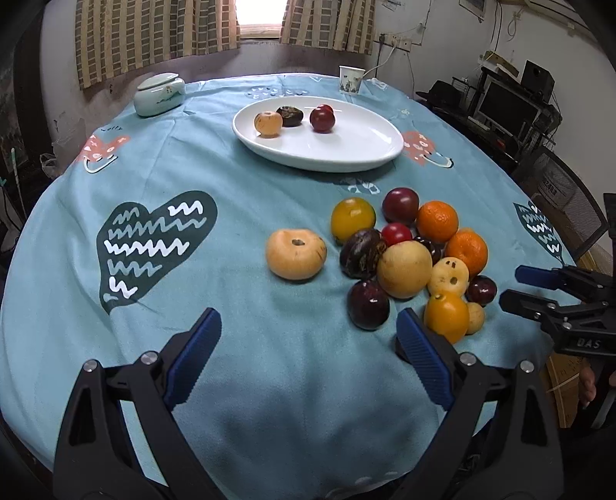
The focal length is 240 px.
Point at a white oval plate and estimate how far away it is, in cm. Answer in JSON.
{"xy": [357, 150], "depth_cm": 32.2}
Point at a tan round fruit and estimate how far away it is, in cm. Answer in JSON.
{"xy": [295, 253], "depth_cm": 16.5}
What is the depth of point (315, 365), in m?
0.14
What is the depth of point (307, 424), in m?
0.11
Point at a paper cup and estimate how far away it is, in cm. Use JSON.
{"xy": [351, 78], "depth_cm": 51.5}
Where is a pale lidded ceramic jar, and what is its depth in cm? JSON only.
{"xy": [159, 94], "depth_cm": 37.0}
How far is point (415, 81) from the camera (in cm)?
110.9
